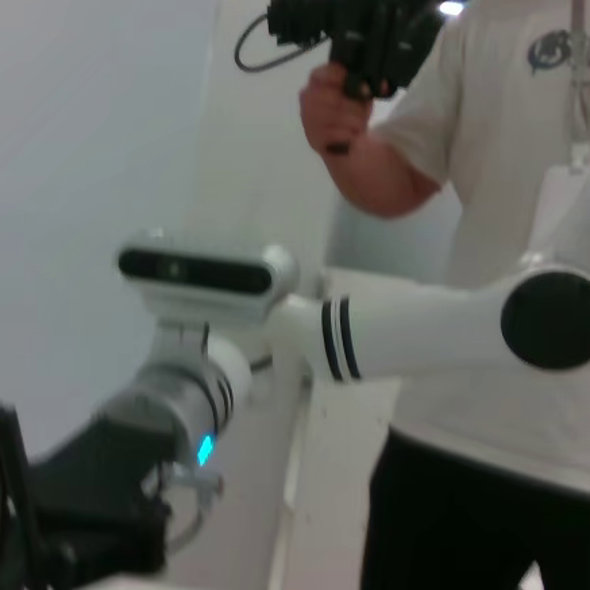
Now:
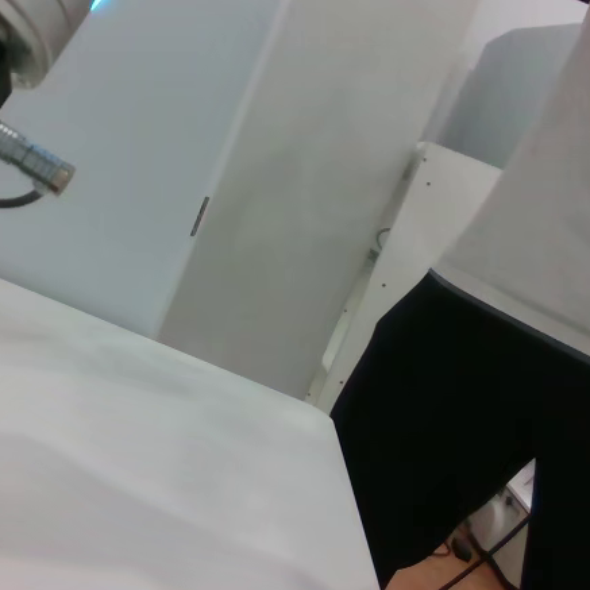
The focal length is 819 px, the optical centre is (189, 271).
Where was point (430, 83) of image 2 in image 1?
[317, 213]
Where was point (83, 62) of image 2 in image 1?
out of view
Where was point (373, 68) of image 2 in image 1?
[262, 211]
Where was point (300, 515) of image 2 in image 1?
out of view
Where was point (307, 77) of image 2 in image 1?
[203, 233]
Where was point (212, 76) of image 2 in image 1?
[129, 303]
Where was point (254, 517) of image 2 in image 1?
out of view
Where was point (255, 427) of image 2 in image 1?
out of view
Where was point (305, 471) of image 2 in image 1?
out of view
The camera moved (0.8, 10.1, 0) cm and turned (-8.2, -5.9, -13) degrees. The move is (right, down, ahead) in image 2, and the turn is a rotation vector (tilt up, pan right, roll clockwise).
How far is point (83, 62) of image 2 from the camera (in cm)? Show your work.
Same point in image 1: out of view, so can't triangulate
Estimated depth ~ 79.5 cm
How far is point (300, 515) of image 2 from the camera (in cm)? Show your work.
Same point in image 1: out of view, so can't triangulate
Estimated depth ~ 54.3 cm
